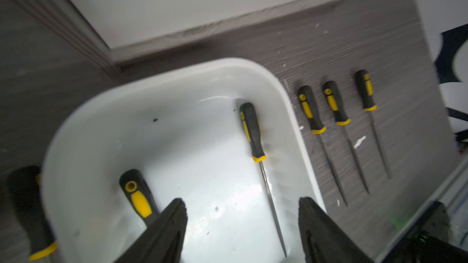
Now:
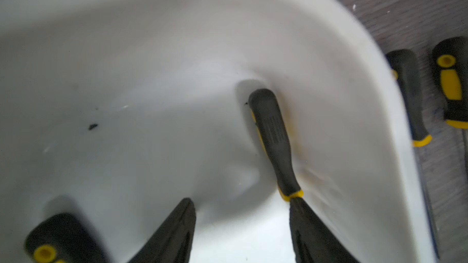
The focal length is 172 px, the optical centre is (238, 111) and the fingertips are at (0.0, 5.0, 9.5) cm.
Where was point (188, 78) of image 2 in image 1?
[209, 99]
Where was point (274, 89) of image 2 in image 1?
[252, 102]
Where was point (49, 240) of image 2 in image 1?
[133, 178]
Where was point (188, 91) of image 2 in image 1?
[208, 104]
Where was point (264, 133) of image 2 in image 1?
[248, 124]
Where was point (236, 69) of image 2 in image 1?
[234, 93]
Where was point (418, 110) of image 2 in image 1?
[317, 114]
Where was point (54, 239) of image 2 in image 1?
[135, 179]
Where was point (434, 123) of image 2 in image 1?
[331, 124]
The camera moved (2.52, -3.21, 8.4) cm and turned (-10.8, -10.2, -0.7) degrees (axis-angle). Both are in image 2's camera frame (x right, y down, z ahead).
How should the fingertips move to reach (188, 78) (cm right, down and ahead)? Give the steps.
Match in image 1: (209, 99)
Lens distortion: small
With the camera's turn undone = (209, 99) rotated by (10.8, 10.2, 0.7) degrees = (240, 66)
Disparity in x = 240 − 188 = 52 px
Pixels from centre = 240 − 238 = 2 px
Depth = (focal length × move right − pixels from centre × move ahead) ÷ disparity = (172 × 2.52 − 2 × 8.4) ÷ 52 = (433.44 − 16.8) ÷ 52 = 416.64 ÷ 52 = 8.0 cm
Right of the camera = (x − centre x) × depth ÷ focal length = (188 − 238) × 8.0 ÷ 172 = -2.3 cm
Down from the camera = (y − centre y) × depth ÷ focal length = (78 − 111) × 8.0 ÷ 172 = -1.5 cm
Offset = (right, down, depth) − fingertips = (-2.3, -1.5, 8.0) − (0.0, 5.0, 9.5) = (-2.3, -6.5, -1.5) cm
Would the fingertips close on that exact spot? no
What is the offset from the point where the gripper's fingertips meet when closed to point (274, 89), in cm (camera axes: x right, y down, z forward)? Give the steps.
Match in image 1: (252, 102)
Lens distortion: small
With the camera's turn undone = (252, 102) rotated by (10.8, 10.2, 0.7) degrees = (285, 68)
Disparity in y = 68 − 89 = -21 px
Pixels from centre = 68 − 111 = -43 px
Depth = (focal length × move down − pixels from centre × move ahead) ÷ disparity = (172 × (-3.21) − (-43) × 8.4) ÷ (-21) = (-552.12 − (-361.2)) ÷ (-21) = -190.92 ÷ (-21) = 9.1 cm
Right of the camera = (x − centre x) × depth ÷ focal length = (274 − 238) × 9.1 ÷ 172 = 1.9 cm
Down from the camera = (y − centre y) × depth ÷ focal length = (89 − 111) × 9.1 ÷ 172 = -1.2 cm
Offset = (right, down, depth) − fingertips = (1.9, -1.2, 9.1) − (0.0, 5.0, 9.5) = (1.9, -6.2, -0.4) cm
Would the fingertips close on that exact spot? no
